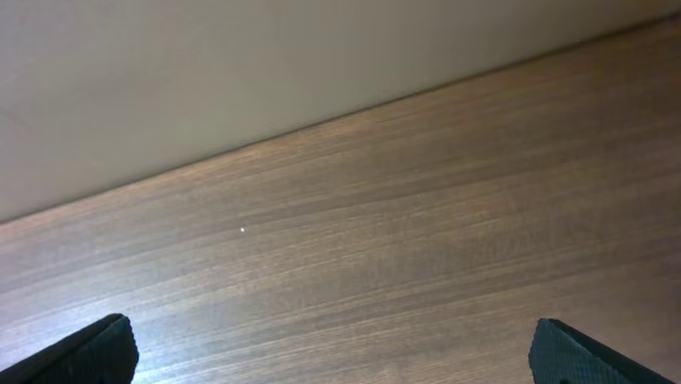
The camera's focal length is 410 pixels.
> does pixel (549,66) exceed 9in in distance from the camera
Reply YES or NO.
YES
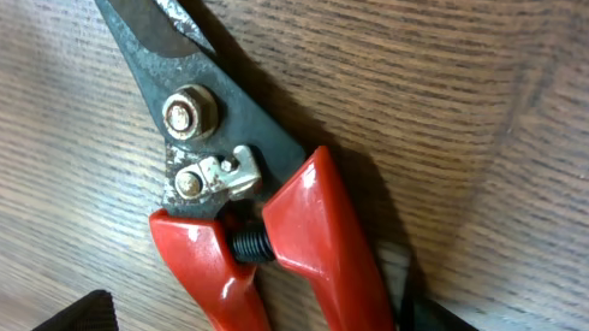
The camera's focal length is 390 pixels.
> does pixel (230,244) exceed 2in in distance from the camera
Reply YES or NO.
YES
